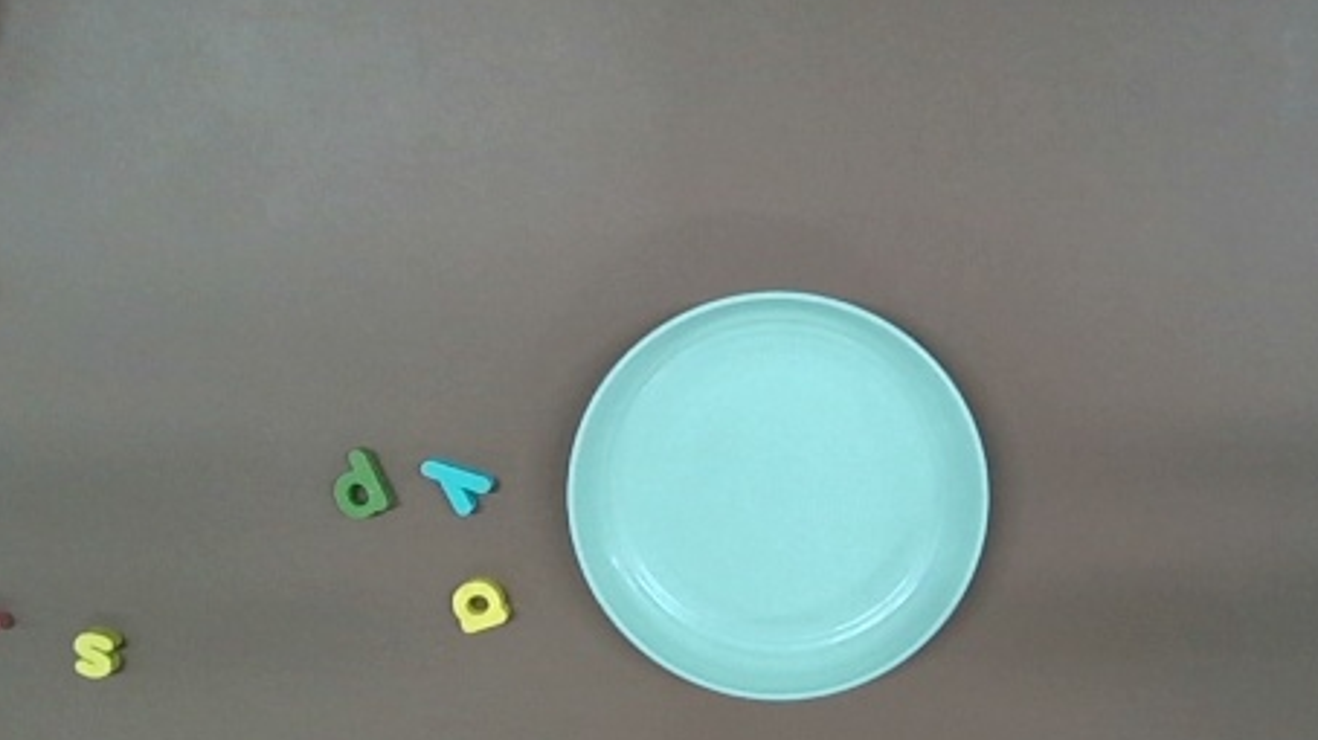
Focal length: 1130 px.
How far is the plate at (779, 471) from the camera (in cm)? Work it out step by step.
Physical size ~ 19.8 cm
Opposite edges: (570, 496), (988, 496)
Size in pixels = 988 - 570 = 418 px
Depth = focal length * physical size / size in pixels = 1130 * 19.8 / 418 = 53.5 cm
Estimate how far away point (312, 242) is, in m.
0.537
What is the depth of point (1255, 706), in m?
0.571
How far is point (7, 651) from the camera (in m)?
0.582
